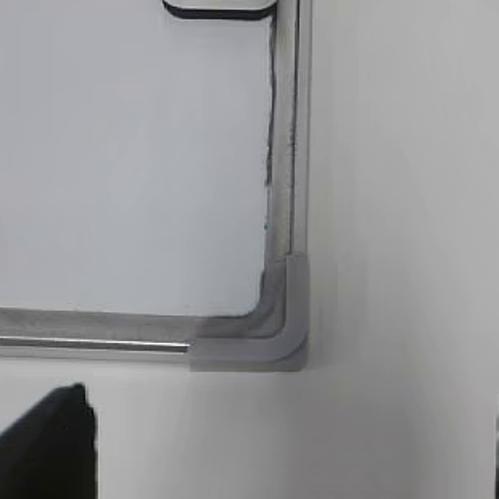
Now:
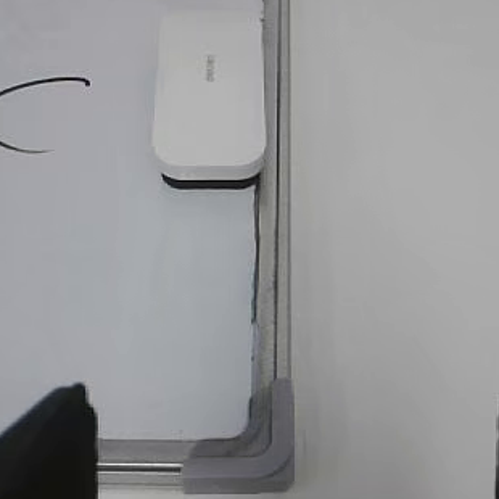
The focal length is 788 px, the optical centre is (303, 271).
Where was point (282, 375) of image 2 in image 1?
[298, 248]
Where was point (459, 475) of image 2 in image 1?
[485, 359]
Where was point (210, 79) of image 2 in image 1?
out of view
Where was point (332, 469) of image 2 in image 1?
[349, 349]
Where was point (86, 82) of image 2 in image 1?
out of view
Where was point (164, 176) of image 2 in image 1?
[166, 3]
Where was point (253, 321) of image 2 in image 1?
[267, 183]
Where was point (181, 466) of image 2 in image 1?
[188, 345]
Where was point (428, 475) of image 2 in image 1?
[453, 358]
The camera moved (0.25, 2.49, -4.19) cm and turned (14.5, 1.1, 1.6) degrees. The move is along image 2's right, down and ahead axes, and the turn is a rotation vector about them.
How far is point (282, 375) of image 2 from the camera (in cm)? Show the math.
Match in image 1: (298, 248)
Lens distortion: small
With the camera's turn undone = (298, 248) rotated by (-14.5, -1.1, -1.6) degrees = (285, 451)
Disparity in y = 451 - 375 = 76 px
Pixels from centre = 451 - 271 = 180 px
Depth = (focal length · move down - pixels from centre · move ahead) / disparity = (788 · 2.49 - 180 · (-4.19)) / 76 = (1962.12 - (-754.2)) / 76 = 2716.32 / 76 = 35.7 cm
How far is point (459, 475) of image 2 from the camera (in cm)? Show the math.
Match in image 1: (485, 359)
Lens distortion: small
With the camera's turn undone = (485, 359) rotated by (-14.5, -1.1, -1.6) degrees = (485, 565)
Disparity in y = 565 - 475 = 90 px
Pixels from centre = 565 - 271 = 294 px
Depth = (focal length · move down - pixels from centre · move ahead) / disparity = (788 · 2.49 - 294 · (-4.19)) / 90 = (1962.12 - (-1231.86)) / 90 = 3193.98 / 90 = 35.5 cm
